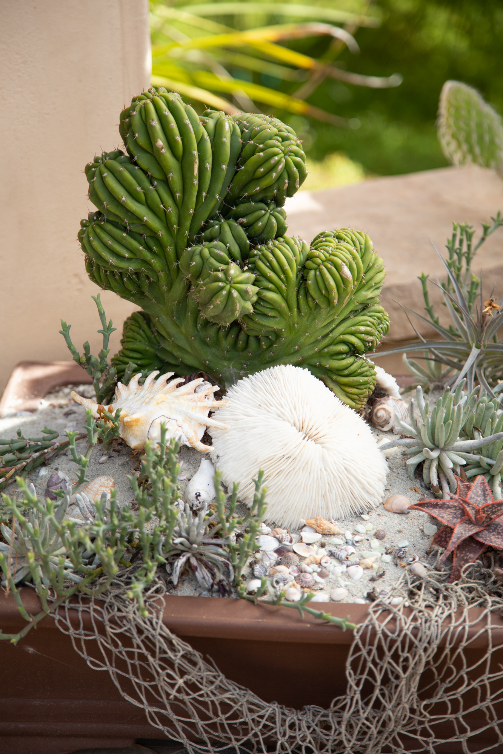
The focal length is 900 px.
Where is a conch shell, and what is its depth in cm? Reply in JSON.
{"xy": [161, 411], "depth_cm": 65.7}
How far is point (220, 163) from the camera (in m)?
0.646
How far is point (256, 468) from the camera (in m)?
0.631
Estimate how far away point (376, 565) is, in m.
0.613
